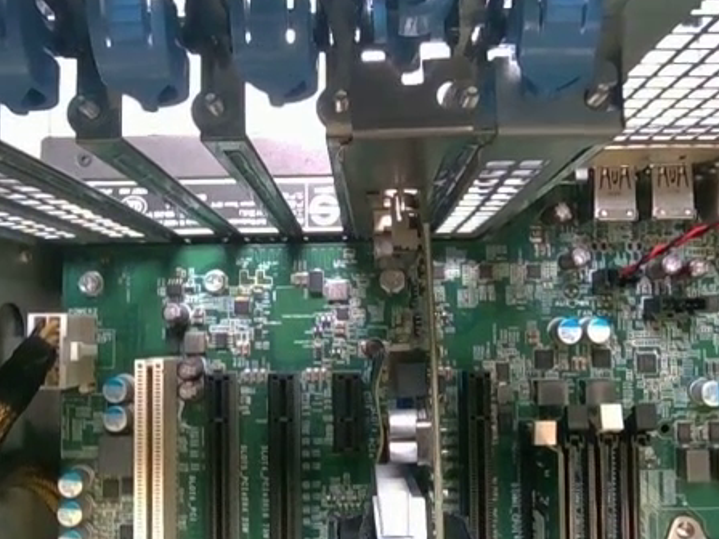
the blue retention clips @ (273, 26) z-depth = 88 mm.
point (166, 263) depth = 212 mm.
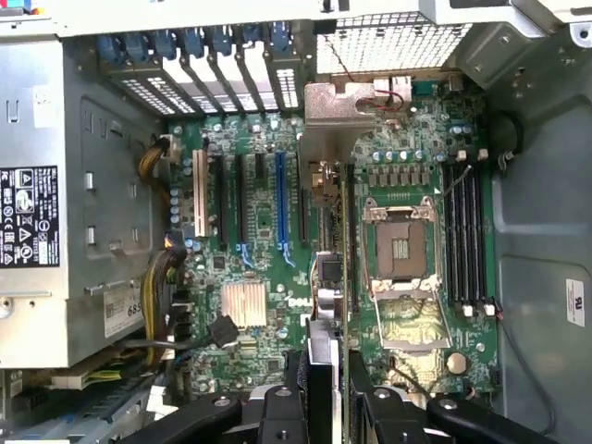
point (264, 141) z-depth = 372 mm.
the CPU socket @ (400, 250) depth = 360 mm.
